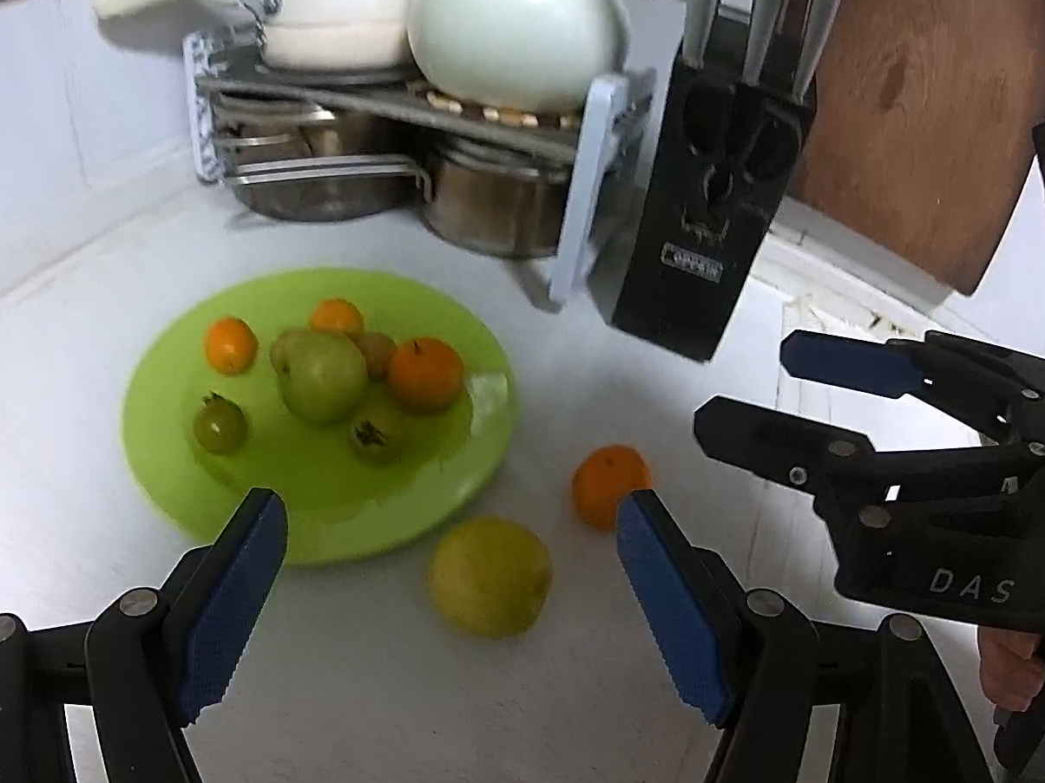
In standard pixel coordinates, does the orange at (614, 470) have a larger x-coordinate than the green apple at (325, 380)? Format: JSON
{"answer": "yes"}

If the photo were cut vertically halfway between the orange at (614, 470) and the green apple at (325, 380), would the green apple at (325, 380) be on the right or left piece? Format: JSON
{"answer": "left"}

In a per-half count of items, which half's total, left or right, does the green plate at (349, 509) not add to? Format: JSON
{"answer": "right"}

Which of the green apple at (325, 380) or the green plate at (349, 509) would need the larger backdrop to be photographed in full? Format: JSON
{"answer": "the green plate"}

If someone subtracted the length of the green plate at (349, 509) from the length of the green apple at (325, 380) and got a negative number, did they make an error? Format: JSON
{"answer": "no"}

